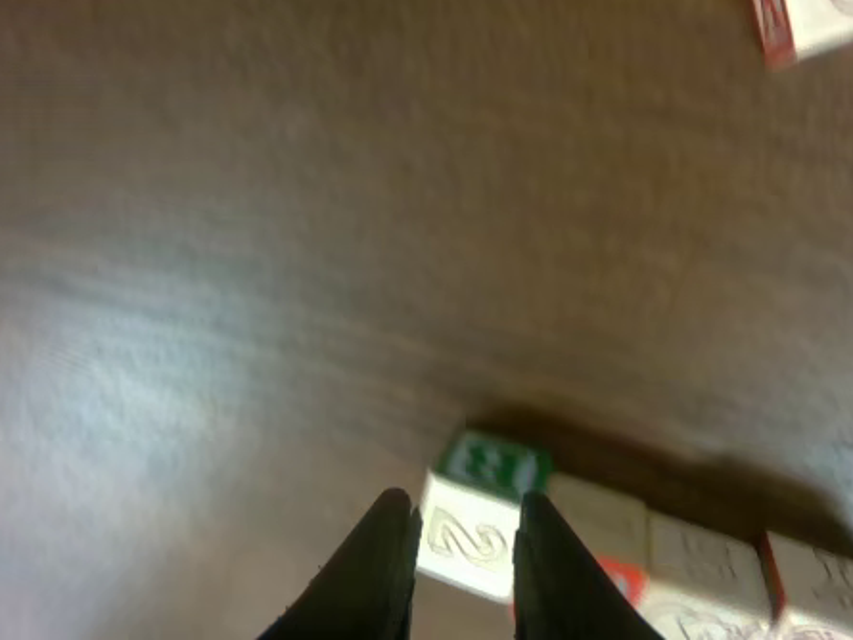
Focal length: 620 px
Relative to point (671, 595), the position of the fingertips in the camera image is higher.
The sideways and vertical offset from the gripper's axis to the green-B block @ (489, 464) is 0.8 cm to the right and 4.5 cm down.
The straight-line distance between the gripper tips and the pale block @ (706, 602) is 9.1 cm.
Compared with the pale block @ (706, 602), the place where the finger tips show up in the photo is higher.
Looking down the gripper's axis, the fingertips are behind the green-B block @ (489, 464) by 6.7 cm.
